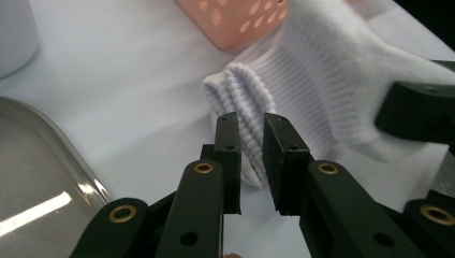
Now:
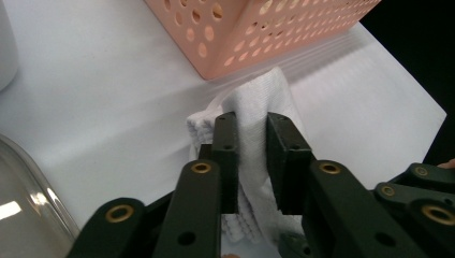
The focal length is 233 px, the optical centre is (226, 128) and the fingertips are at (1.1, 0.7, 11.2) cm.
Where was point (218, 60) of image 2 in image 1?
[233, 28]
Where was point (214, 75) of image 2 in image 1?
[229, 45]
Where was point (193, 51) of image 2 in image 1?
[207, 20]
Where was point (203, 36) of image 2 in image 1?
[216, 1]
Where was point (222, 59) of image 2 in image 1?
[238, 24]
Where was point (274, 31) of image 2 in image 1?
out of view
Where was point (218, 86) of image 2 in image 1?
[234, 56]
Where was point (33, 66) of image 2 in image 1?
[52, 42]
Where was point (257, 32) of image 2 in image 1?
out of view
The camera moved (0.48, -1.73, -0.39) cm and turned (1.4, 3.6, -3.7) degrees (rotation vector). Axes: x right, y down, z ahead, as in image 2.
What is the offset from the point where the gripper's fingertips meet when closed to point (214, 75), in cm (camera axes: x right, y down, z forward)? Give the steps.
Match in image 1: (229, 45)
Lens distortion: small
Without the rotation = (229, 45) rotated by (-1.4, -3.6, 3.7) degrees = (220, 51)
Disparity in y = 51 - 75 = -24 px
Pixels from centre = 51 - 128 = -77 px
Depth = (focal length × move down - pixels from centre × move ahead) / disparity = (233 × (-1.73) - (-77) × (-0.39)) / (-24) = (-403.09 - 30.03) / (-24) = -433.12 / (-24) = 18.0 cm
Right of the camera = (x - centre x) × depth / focal length = (214 - 226) × 18.0 / 233 = -0.9 cm
Down from the camera = (y - centre y) × depth / focal length = (75 - 128) × 18.0 / 233 = -4.1 cm
Offset = (right, down, depth) - fingertips = (-0.9, -4.1, 18.0) - (1.1, 0.7, 11.2) = (-2.0, -4.8, 6.8) cm
Would closing now pinch that exact spot? no
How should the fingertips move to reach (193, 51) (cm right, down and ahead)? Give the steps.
Match in image 1: (207, 20)
Lens distortion: small
Without the rotation = (207, 20) rotated by (-1.4, -3.6, 3.7) degrees = (199, 25)
Disparity in y = 25 - 51 = -26 px
Pixels from centre = 25 - 128 = -103 px
Depth = (focal length × move down - pixels from centre × move ahead) / disparity = (233 × (-1.73) - (-103) × (-0.39)) / (-26) = (-403.09 - 40.17) / (-26) = -443.26 / (-26) = 17.0 cm
Right of the camera = (x - centre x) × depth / focal length = (193 - 226) × 17.0 / 233 = -2.4 cm
Down from the camera = (y - centre y) × depth / focal length = (51 - 128) × 17.0 / 233 = -5.6 cm
Offset = (right, down, depth) - fingertips = (-2.4, -5.6, 17.0) - (1.1, 0.7, 11.2) = (-3.5, -6.3, 5.8) cm
Would closing now pinch that exact spot? no
